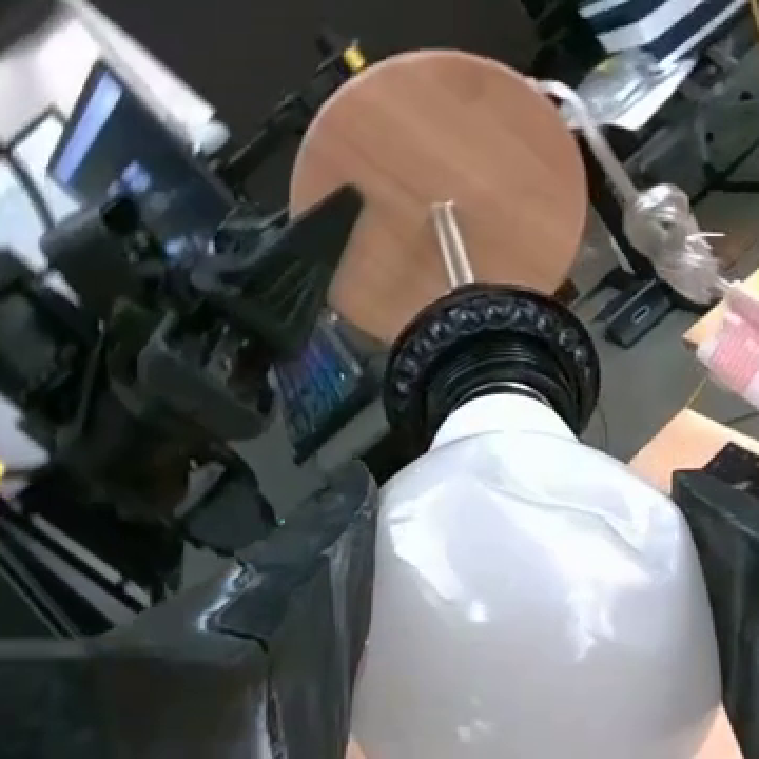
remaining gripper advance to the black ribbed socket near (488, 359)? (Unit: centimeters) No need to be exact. Roughly 4 cm.
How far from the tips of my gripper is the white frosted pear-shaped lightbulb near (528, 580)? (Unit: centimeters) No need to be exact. 2 cm in a straight line.
